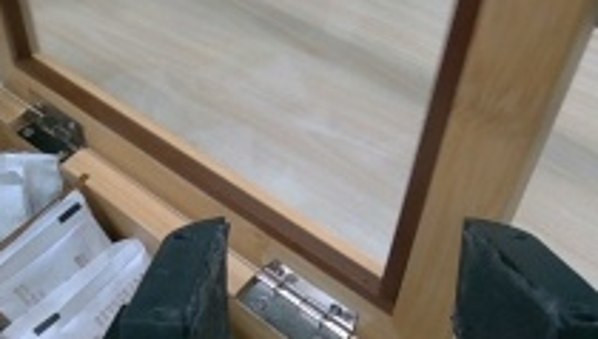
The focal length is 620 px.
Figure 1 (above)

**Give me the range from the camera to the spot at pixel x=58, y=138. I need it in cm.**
26 centimetres

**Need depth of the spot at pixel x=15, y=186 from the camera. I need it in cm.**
24 centimetres

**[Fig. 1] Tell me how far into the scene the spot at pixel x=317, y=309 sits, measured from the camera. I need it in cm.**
19 centimetres

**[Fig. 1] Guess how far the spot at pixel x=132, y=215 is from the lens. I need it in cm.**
23 centimetres

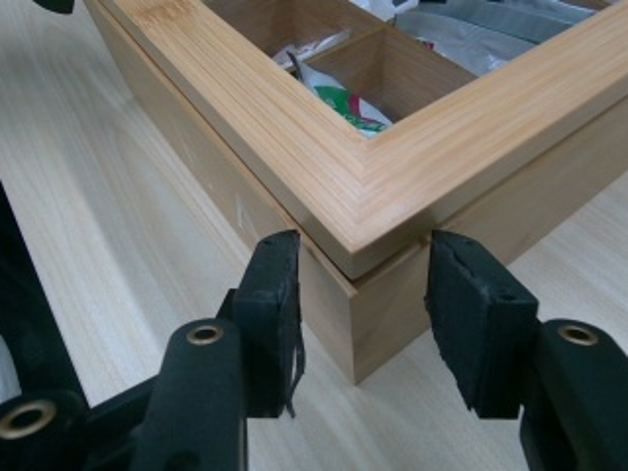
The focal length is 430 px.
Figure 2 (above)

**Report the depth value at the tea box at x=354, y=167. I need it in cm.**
10 centimetres

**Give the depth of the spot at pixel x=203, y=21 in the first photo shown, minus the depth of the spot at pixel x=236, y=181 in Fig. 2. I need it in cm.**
30 centimetres

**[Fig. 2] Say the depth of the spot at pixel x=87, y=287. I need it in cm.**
20 centimetres

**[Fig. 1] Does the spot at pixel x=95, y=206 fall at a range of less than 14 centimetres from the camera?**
no

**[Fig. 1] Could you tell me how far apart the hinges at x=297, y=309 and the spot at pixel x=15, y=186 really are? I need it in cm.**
13 centimetres

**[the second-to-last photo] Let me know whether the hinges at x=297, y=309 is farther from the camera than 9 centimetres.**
yes

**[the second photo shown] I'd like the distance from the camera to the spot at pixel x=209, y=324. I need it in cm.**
7 centimetres

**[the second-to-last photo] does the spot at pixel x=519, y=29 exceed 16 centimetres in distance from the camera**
no

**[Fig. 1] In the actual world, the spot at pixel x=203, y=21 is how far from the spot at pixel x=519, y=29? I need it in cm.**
33 centimetres

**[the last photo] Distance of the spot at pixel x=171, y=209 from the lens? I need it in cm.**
22 centimetres

